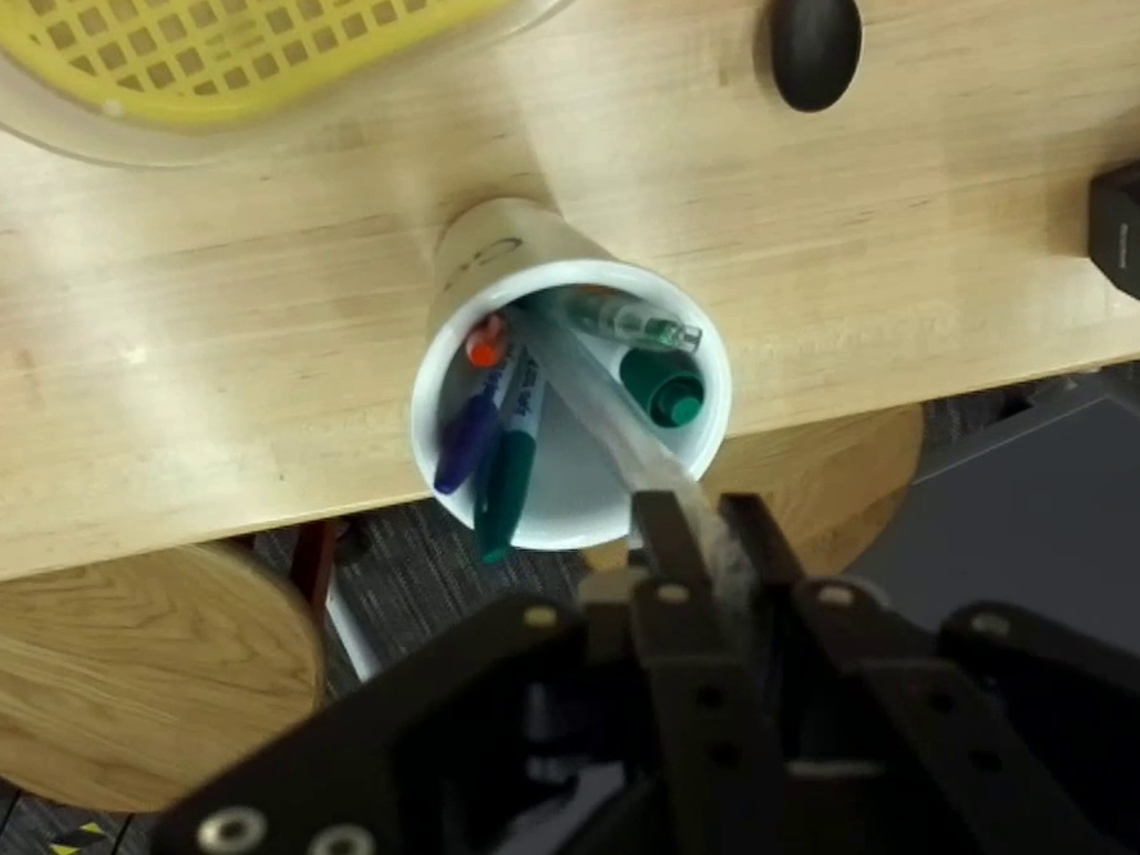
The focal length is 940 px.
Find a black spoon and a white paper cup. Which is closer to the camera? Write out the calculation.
Black spoon: pixel (808, 62), depth ≈ 34.5 cm
White paper cup: pixel (573, 511), depth ≈ 28.0 cm
Depths: 28.0 < 34.5
Closer to the camera: white paper cup
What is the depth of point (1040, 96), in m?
0.381
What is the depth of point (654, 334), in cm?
24.7
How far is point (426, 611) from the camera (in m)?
1.626
